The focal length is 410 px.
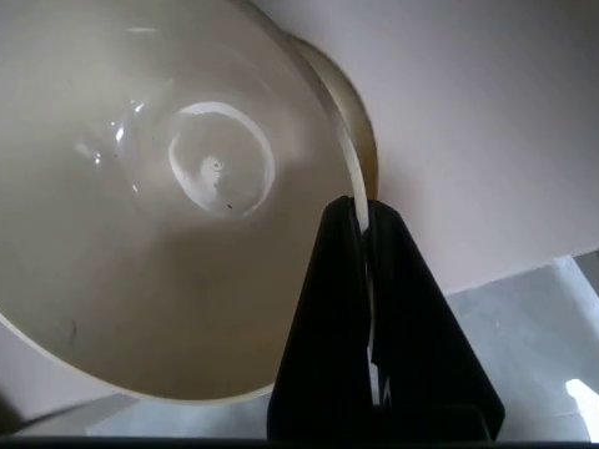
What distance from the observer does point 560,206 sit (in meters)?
0.152

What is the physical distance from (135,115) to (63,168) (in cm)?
3.7

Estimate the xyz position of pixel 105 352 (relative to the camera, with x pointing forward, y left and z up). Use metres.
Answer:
(0.166, 0.076, -0.050)

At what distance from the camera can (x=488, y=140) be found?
16.2 centimetres

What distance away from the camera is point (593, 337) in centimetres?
49.3

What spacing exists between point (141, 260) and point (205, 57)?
92 mm

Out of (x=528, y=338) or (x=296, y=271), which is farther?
(x=528, y=338)

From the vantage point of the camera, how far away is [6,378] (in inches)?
9.68

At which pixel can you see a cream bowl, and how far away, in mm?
(157,187), 190 mm

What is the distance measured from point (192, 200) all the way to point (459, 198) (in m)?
0.119

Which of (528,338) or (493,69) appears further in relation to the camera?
(528,338)

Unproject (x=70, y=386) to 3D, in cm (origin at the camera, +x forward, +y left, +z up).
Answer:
(23.4, 12.6, -8.9)

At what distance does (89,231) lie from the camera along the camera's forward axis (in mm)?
181

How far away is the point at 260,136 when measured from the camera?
174 mm

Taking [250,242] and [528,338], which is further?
[528,338]

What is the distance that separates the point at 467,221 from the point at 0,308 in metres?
0.182

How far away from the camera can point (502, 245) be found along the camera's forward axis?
160 millimetres

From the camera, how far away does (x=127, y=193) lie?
0.616 feet
